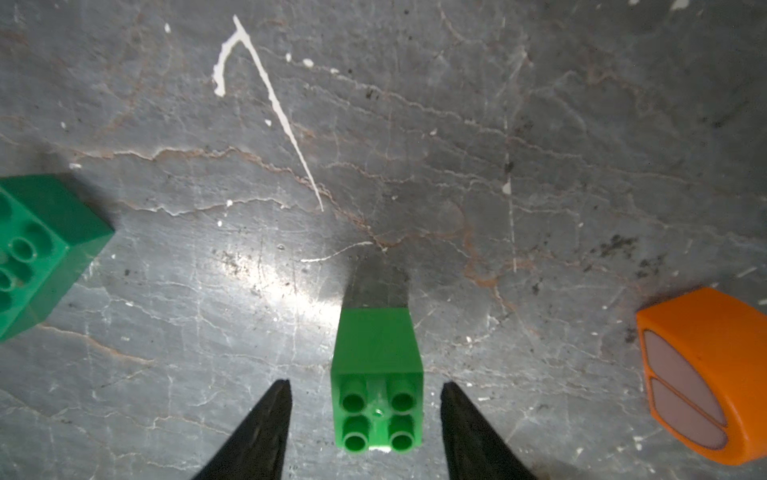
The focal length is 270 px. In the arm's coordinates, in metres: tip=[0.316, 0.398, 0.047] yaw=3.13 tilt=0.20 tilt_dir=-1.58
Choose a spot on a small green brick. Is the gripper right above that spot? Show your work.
Small green brick: pixel (376, 371)
Where the gripper would land: (371, 394)
Offset right in the picture ~ 0.002 m
Offset up in the picture ~ 0.011 m
Picture right, in the arm's axes = (cos(yaw), sin(yaw)) = (cos(3.13), sin(3.13)) = (-1.000, 0.012)
Picture up, in the arm's axes = (-sin(yaw), cos(yaw)) = (-0.012, -1.000)
Move = offset right * picture right + offset up * picture up = 0.002 * (-1.000, 0.012) + 0.011 * (-0.012, -1.000) = (-0.002, -0.011) m
Target = tip + move = (0.316, 0.398) + (-0.002, -0.011) = (0.314, 0.387) m
Length of the move = sqrt((-0.002)**2 + (-0.011)**2) = 0.011 m
Lined up (within 0.02 m)? 0.011 < 0.02, so yes
